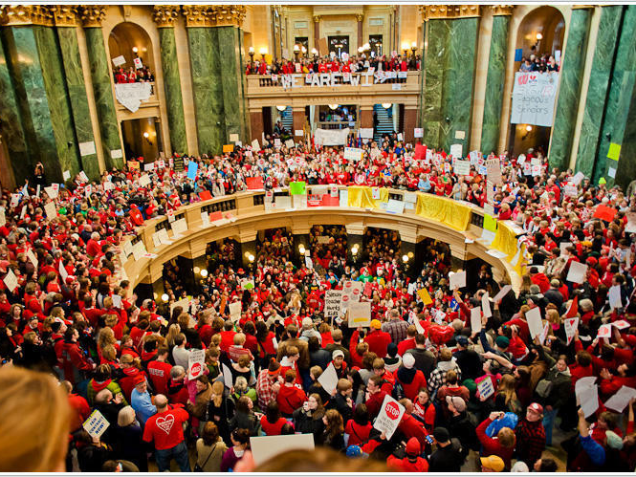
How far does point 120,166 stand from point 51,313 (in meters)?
13.7

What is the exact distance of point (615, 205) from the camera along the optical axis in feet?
39.5

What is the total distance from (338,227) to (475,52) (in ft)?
33.4

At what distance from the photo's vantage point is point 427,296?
10429 mm

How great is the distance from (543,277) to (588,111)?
887 cm

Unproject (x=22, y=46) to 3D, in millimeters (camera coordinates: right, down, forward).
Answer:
(-10379, -6750, 15926)

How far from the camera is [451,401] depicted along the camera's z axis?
5.43 m

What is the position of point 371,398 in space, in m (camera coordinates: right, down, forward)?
(0.68, 2.03, 5.88)

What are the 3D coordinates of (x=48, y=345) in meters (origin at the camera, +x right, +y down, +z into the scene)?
(-4.18, 1.66, 7.04)

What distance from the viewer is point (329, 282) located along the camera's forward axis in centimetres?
1691

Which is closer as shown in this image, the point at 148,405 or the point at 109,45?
the point at 148,405

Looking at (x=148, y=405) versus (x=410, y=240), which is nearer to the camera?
(x=148, y=405)

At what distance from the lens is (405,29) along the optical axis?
3156 cm

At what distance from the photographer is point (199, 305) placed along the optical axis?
16091 millimetres

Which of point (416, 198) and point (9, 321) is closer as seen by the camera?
point (9, 321)

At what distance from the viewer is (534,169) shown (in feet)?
54.0

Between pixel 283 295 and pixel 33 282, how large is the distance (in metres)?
8.60

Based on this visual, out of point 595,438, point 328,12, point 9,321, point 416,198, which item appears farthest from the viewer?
point 328,12

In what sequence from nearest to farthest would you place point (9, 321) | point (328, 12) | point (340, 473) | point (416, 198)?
1. point (340, 473)
2. point (9, 321)
3. point (416, 198)
4. point (328, 12)

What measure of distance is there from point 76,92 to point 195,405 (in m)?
16.4

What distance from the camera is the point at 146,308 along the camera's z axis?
9.22m

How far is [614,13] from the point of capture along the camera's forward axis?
1430cm

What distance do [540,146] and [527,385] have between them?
1835cm
